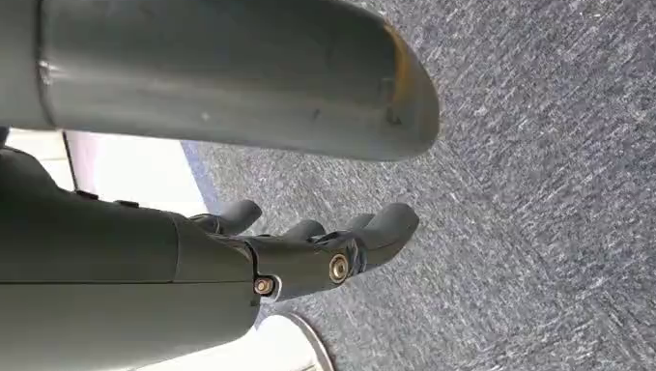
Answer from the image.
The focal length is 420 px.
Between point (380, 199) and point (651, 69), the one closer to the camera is point (651, 69).
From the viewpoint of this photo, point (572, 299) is 520 millimetres away.
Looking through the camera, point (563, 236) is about 517 millimetres away.
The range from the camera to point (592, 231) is 493 millimetres.
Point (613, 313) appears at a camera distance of 489 millimetres.
